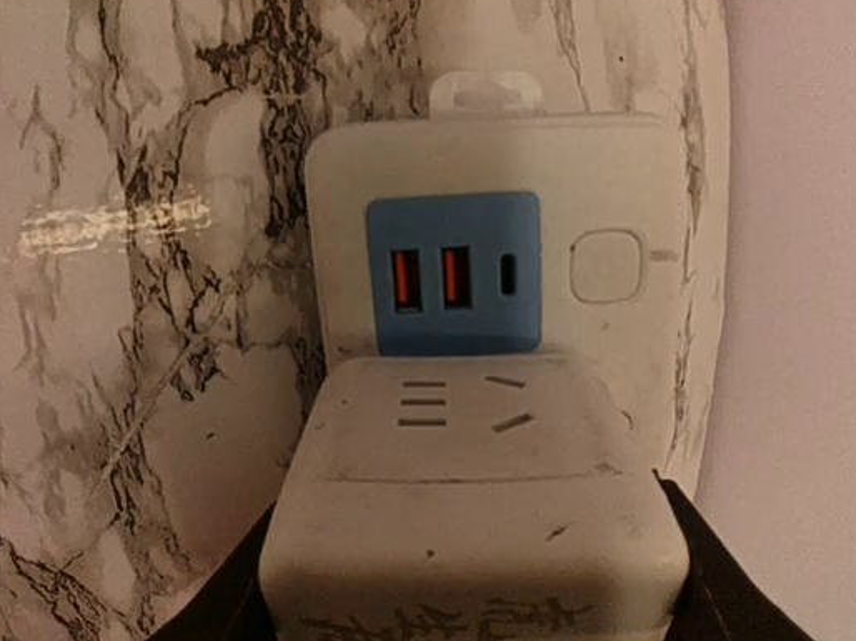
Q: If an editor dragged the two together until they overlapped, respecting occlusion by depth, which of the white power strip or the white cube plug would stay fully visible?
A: the white cube plug
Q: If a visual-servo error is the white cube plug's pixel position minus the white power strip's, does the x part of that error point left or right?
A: left
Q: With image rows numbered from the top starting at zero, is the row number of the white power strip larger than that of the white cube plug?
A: no
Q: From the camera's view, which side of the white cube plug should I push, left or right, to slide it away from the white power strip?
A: right
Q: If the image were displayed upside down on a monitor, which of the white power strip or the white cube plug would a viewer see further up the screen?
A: the white cube plug
